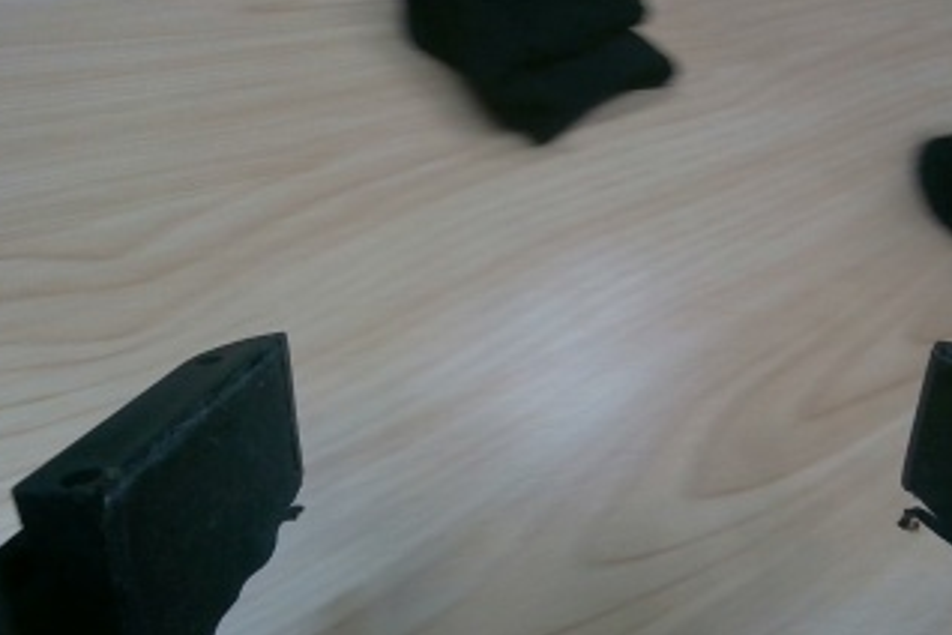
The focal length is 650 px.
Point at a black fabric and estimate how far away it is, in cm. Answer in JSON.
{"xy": [540, 43], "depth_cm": 20.9}
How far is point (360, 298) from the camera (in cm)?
15.7
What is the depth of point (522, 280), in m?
0.170
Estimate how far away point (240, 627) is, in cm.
10.8
